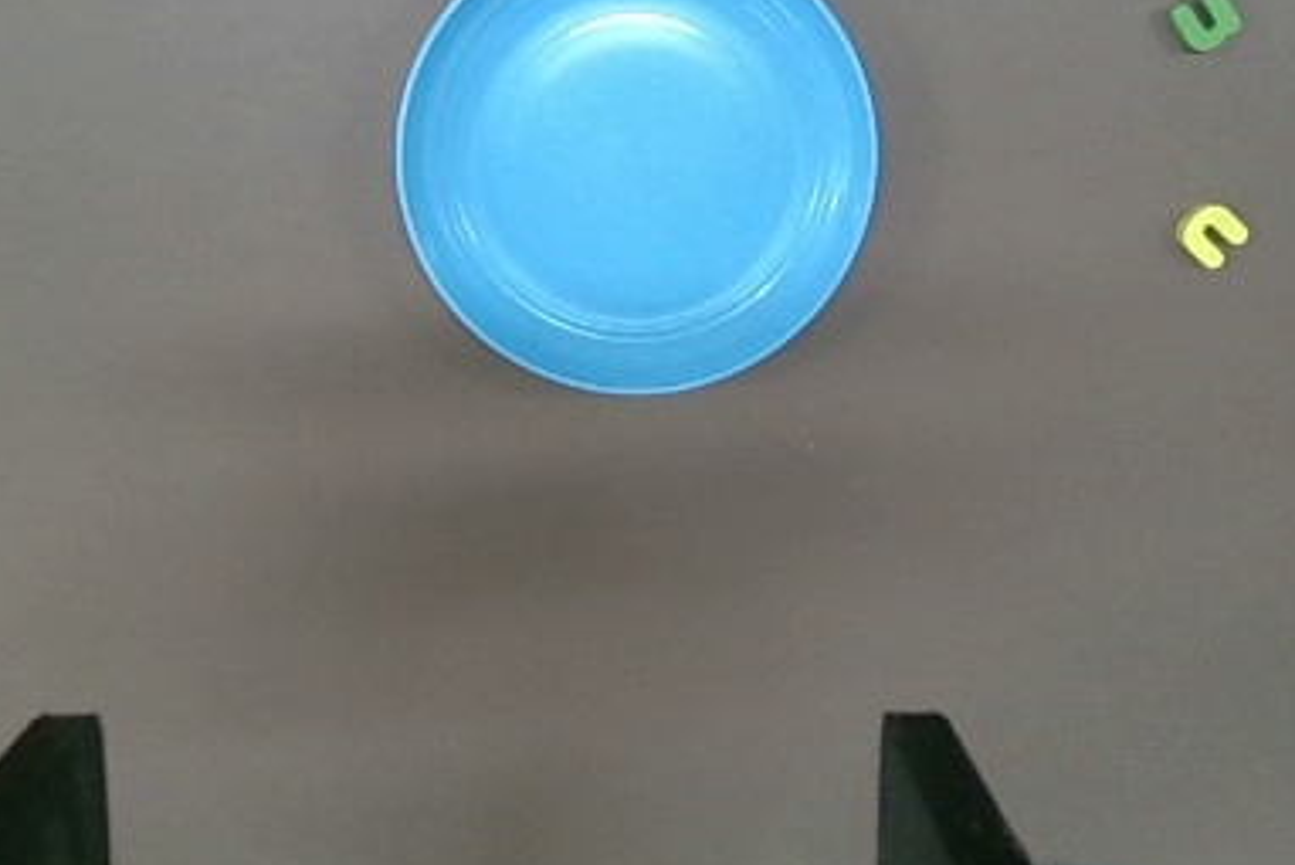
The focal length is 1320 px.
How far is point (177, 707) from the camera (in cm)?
60.7
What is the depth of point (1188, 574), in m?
0.595
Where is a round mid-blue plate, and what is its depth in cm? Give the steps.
Position in the image: (632, 127)
Edges: (398, 154), (876, 154)
Apparent span = 876 − 398 = 478 px
True span ≈ 19.6 cm
Depth = focal length × true span ÷ apparent span = 1320 × 19.6 ÷ 478 = 54.1 cm
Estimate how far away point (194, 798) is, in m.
0.615
